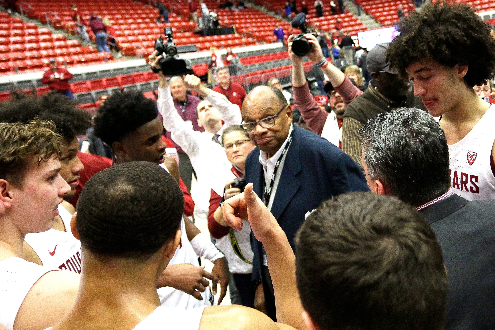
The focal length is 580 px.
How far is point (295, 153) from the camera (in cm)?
209.8
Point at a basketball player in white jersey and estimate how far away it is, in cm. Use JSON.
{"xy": [149, 146], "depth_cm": 234.3}
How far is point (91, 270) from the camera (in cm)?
139.8
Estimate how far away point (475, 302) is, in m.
1.377
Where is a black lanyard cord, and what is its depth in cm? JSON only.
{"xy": [276, 171], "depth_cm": 212.3}
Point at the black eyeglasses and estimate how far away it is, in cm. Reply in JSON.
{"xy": [262, 122], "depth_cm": 213.1}
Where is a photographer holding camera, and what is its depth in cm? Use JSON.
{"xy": [218, 224], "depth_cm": 240.6}
